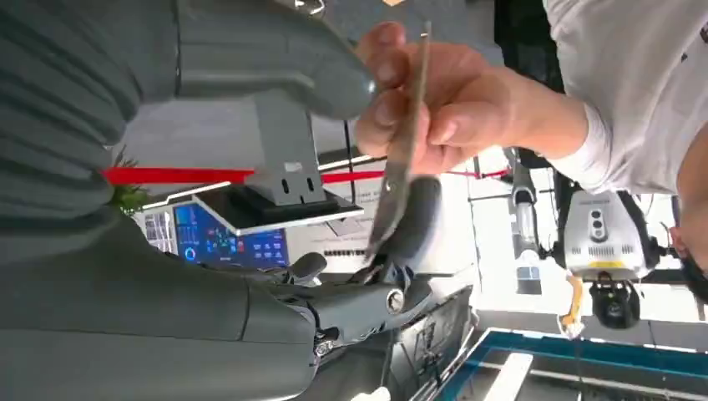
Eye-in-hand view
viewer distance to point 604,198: 4.9 ft
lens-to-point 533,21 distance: 2.9 ft
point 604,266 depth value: 4.9 ft
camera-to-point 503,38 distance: 3.0 ft
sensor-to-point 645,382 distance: 11.0 ft
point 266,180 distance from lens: 3.9 ft
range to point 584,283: 5.2 ft
